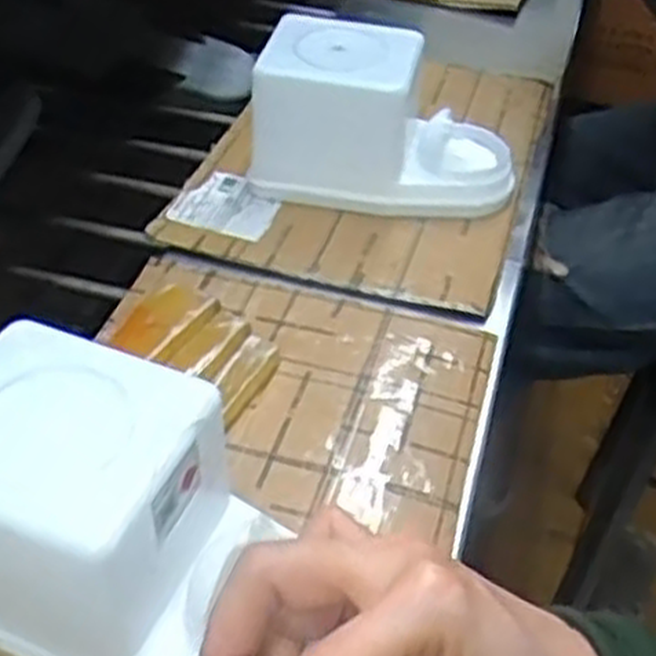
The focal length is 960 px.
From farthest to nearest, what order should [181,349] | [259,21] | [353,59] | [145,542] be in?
[259,21] > [353,59] > [181,349] > [145,542]

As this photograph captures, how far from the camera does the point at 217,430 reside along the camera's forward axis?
0.419 meters

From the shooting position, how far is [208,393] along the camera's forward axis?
41.9cm

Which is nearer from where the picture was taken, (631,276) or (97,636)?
(97,636)

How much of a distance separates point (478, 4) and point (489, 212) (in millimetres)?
400

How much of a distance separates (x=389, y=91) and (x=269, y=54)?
0.315 feet

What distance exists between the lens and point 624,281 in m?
0.852

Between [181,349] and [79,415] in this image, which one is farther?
[181,349]

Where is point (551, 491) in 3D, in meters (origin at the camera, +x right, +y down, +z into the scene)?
(0.365, 0.265, 1.585)

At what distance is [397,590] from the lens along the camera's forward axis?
261mm

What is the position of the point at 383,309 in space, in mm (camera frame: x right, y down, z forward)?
(36, -12, 626)

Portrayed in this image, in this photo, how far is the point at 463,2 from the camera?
1.012m

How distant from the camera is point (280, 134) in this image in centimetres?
71.2

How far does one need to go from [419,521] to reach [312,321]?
16.4 cm

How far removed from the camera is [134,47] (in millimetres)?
910

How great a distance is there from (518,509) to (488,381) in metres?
1.024

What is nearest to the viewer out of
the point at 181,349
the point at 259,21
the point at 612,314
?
the point at 181,349

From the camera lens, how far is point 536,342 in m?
0.914

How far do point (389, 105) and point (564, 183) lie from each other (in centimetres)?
46.1

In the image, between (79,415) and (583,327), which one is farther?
(583,327)

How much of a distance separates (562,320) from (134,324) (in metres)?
0.467

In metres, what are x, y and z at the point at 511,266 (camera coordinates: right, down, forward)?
(0.129, -0.043, 0.673)

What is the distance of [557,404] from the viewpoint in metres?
1.586
